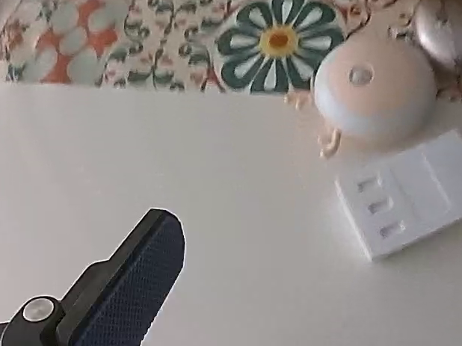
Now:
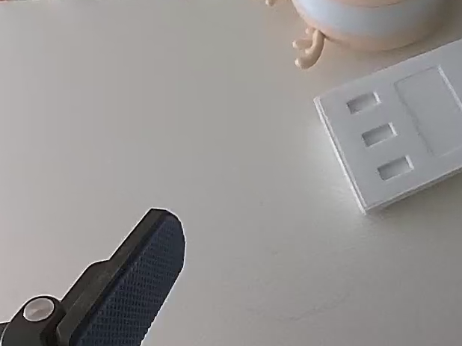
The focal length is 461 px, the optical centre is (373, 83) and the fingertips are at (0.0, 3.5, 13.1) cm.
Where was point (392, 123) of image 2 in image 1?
[390, 197]
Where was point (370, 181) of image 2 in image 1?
[375, 238]
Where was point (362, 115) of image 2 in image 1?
[368, 192]
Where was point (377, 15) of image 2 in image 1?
[378, 120]
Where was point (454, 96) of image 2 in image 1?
[434, 178]
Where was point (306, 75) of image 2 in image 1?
[325, 163]
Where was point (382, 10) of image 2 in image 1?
[382, 116]
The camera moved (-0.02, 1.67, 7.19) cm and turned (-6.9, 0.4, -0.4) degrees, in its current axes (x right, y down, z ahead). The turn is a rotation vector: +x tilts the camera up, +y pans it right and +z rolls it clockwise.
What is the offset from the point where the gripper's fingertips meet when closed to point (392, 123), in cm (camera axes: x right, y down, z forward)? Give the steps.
Match in image 1: (390, 197)
Lens distortion: too large to triangulate
Depth ≈ 16.8 cm
Right of the camera = (x - centre x) · depth / focal length = (392 - 373) · 16.8 / 461 = 0.7 cm
Down from the camera = (y - centre y) · depth / focal length = (123 - 83) · 16.8 / 461 = 1.5 cm
Offset = (right, down, depth) - fingertips = (0.7, 1.5, 16.8) - (0.0, 3.5, 13.1) = (0.7, -2.0, 3.7) cm
Between the fingers? no
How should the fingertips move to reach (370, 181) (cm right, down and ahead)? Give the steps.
Match in image 1: (375, 238)
Lens distortion: small
With the camera's turn undone = (375, 238) rotated by (6.9, -0.4, 0.4) degrees = (371, 178)
Disparity in y = 178 - 181 = -3 px, too small to triangulate
Depth ≈ 15.8 cm
Right of the camera = (x - centre x) · depth / focal length = (370 - 373) · 15.8 / 461 = -0.1 cm
Down from the camera = (y - centre y) · depth / focal length = (181 - 83) · 15.8 / 461 = 3.4 cm
Offset = (right, down, depth) - fingertips = (-0.1, 3.4, 15.8) - (0.0, 3.5, 13.1) = (-0.1, -0.1, 2.7) cm
Between the fingers? no
